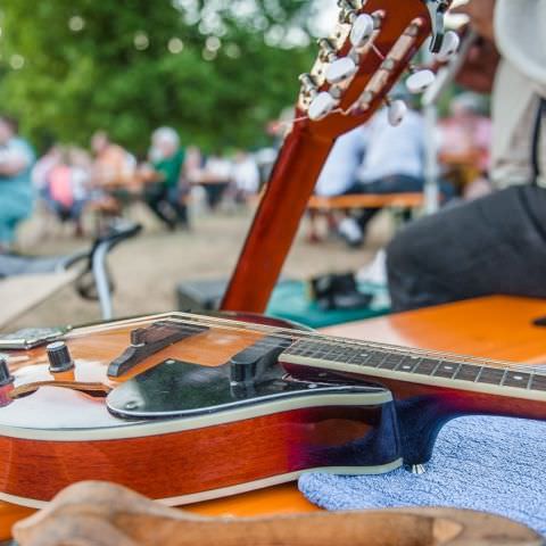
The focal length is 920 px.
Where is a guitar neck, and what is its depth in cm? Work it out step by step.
Pixel: (275, 221)
Edge pixels: (239, 309), (309, 132)
Size in the image = √((309 − 239)² + (309 − 132)²) = 190 px
Physical size ≈ 16.2 cm
Depth = focal length × physical size ÷ size in the image = 920 × 16.2 ÷ 190 = 78.4 cm
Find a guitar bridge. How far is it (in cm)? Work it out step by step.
Pixel: (151, 344)
Edge pixels: (108, 367), (207, 327)
Size in the image = √((207 − 108)² + (367 − 327)²) = 107 px
Physical size ≈ 7.8 cm
Depth = focal length × physical size ÷ size in the image = 920 × 7.8 ÷ 107 = 67.1 cm
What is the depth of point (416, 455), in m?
0.644
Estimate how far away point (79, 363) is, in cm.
66.3
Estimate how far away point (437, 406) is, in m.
0.637
